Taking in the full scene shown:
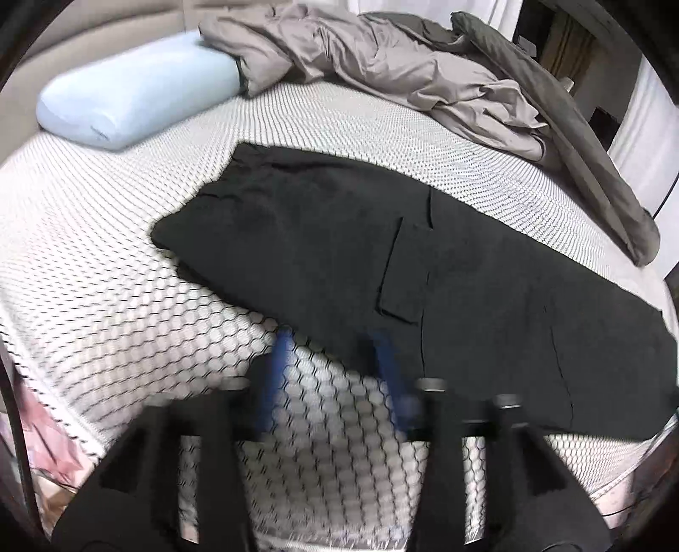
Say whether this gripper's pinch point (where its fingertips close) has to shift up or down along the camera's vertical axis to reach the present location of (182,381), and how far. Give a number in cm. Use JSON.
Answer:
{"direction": "down", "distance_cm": 3.2}

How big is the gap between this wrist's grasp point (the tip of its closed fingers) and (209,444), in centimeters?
8.6

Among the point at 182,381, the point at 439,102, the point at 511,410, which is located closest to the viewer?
the point at 511,410

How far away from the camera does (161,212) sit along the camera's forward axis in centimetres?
21.6

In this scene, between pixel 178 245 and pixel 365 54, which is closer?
pixel 178 245

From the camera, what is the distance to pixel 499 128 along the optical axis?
478 mm

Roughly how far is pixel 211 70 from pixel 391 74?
16.23 inches

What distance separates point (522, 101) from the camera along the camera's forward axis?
0.431 m

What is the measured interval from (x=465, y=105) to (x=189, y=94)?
605 mm

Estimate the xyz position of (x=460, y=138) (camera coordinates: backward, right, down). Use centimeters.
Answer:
(-49.3, 29.6, -30.7)

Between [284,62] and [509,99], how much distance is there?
56.3cm

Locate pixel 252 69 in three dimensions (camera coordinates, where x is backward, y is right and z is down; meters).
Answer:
(-0.392, -0.162, -0.407)

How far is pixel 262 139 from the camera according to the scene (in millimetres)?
330

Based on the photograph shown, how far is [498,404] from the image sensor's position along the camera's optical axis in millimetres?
66

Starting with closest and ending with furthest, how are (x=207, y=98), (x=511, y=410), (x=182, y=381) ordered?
(x=511, y=410) → (x=182, y=381) → (x=207, y=98)

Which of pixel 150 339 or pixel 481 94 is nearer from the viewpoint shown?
pixel 150 339

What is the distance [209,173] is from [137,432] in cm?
28.1

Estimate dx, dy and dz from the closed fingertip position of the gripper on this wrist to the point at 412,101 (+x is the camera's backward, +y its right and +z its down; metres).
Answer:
(-0.400, 0.201, -0.459)

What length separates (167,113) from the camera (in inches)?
12.28

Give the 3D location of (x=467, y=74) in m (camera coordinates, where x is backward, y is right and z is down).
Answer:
(-0.456, 0.346, -0.501)

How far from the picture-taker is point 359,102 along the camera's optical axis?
49.8 centimetres

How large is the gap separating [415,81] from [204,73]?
475mm

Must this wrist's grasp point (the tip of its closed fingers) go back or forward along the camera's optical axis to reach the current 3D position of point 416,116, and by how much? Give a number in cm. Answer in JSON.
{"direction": "forward", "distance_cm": 38.3}

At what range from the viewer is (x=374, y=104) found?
1.682 feet

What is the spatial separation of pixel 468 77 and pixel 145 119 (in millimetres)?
713

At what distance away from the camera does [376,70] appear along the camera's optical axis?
0.493 m
